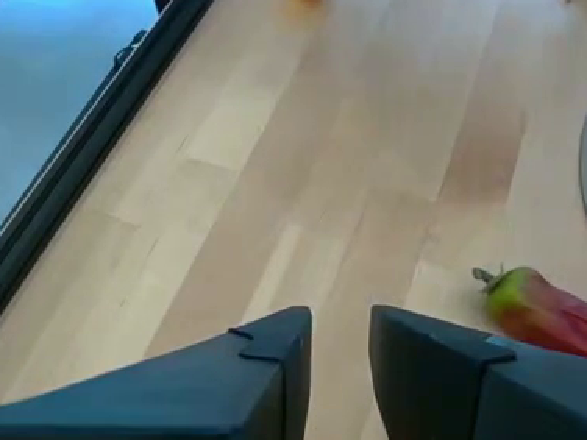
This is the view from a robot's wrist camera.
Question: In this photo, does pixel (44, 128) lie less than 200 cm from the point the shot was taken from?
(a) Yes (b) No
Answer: a

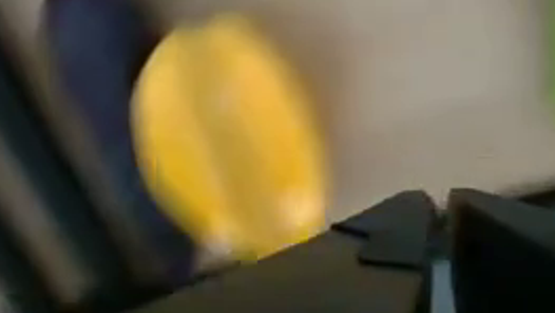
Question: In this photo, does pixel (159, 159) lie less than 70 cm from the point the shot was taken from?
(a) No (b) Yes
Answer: b

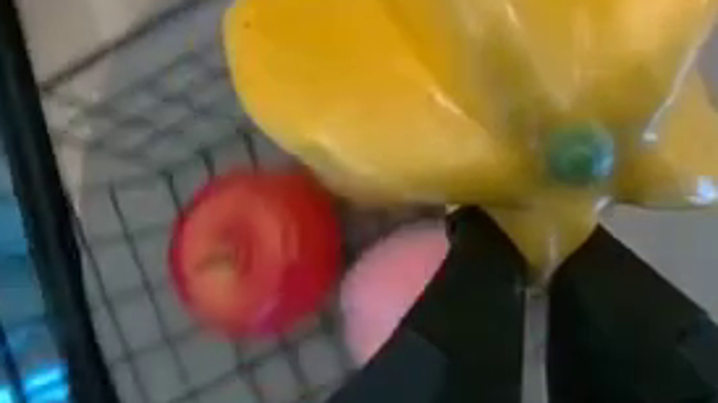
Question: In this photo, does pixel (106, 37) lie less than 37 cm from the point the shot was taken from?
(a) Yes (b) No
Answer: b

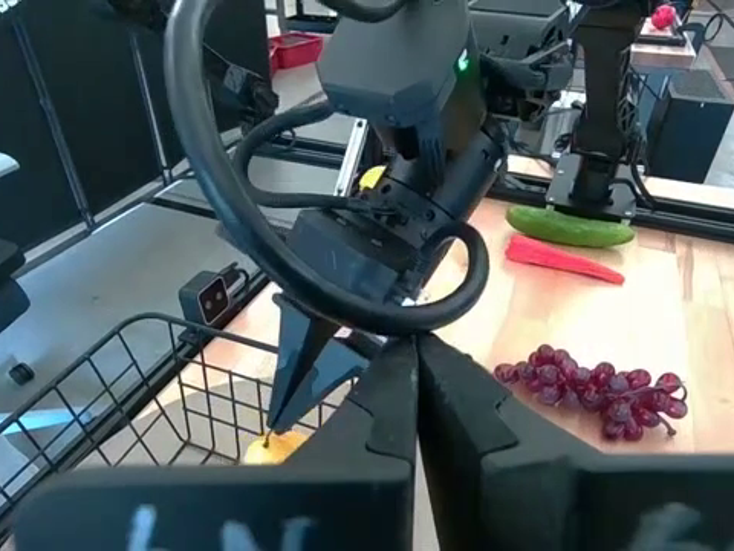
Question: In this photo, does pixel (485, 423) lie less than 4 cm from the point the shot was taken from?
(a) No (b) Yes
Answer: a

